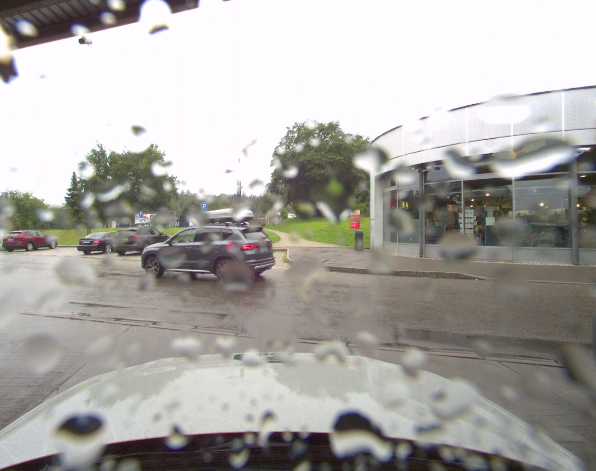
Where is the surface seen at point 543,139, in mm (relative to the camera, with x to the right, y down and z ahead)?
(7638, -3022, 11849)

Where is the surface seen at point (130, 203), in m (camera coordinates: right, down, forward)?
(-30.36, -5.71, 59.21)

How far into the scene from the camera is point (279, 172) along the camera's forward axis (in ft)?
144

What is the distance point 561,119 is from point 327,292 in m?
9.60

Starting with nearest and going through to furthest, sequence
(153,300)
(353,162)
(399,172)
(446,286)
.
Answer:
(153,300) → (446,286) → (399,172) → (353,162)

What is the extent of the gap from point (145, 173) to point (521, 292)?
5265cm

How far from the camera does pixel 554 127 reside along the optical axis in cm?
1176

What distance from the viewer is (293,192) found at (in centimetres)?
5071

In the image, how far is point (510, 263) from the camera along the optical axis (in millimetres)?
12421

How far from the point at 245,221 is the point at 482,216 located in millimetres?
8614

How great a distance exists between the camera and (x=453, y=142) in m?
13.2

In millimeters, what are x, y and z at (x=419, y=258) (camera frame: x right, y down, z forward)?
(4498, 833, 13795)

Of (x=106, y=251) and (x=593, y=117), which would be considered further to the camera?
(x=106, y=251)

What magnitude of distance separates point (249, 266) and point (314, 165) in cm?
3389

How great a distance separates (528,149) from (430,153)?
2952mm

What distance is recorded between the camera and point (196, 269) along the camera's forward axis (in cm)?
956

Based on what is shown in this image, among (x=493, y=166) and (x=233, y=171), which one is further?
(x=233, y=171)

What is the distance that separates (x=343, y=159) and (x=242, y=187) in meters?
22.8

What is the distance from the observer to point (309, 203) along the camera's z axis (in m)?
45.5

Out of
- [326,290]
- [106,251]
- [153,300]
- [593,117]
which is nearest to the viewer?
[153,300]

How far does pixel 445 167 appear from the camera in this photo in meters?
15.1

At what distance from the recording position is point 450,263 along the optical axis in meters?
12.0

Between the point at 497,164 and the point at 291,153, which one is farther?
the point at 291,153
